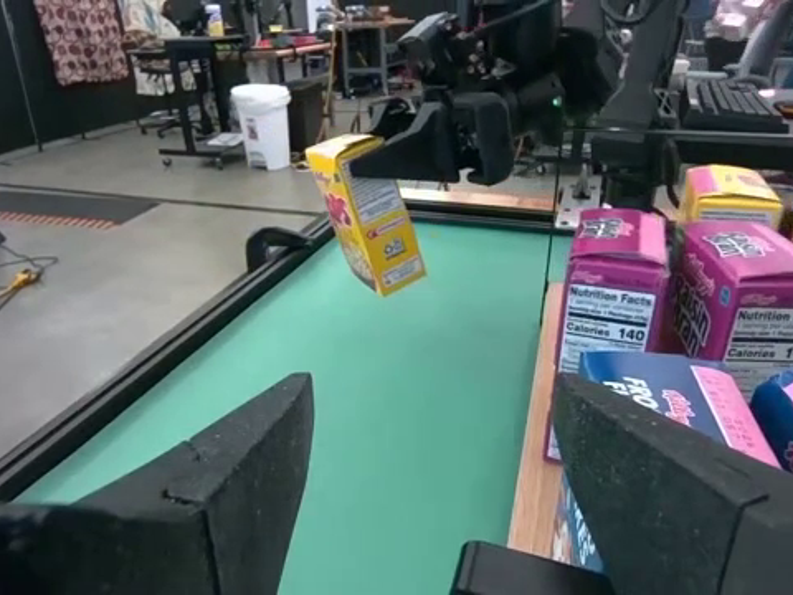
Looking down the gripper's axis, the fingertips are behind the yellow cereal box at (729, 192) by 19.4 centimetres.
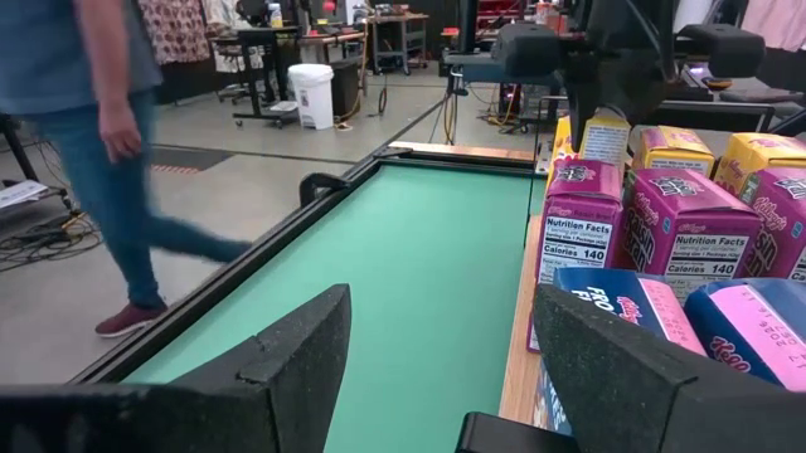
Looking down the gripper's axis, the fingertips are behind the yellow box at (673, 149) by 18.9 centimetres.
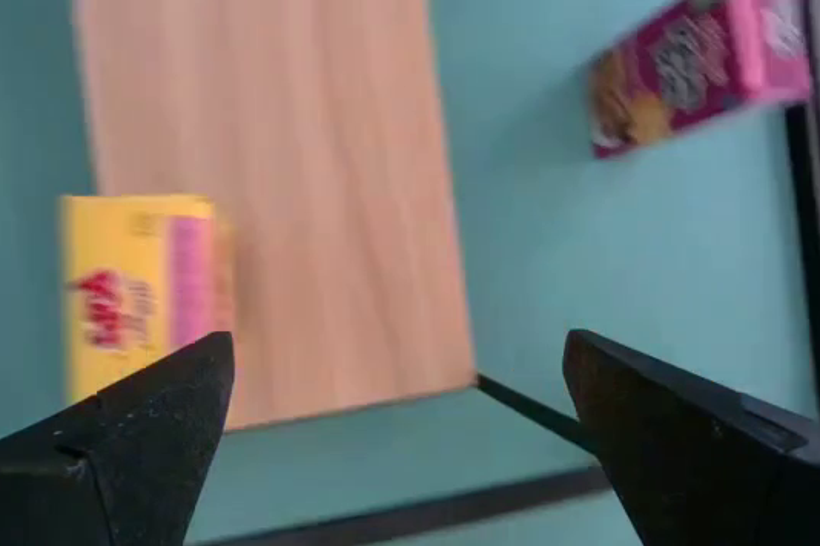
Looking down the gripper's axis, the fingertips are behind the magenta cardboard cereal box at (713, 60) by 18.5 centimetres.
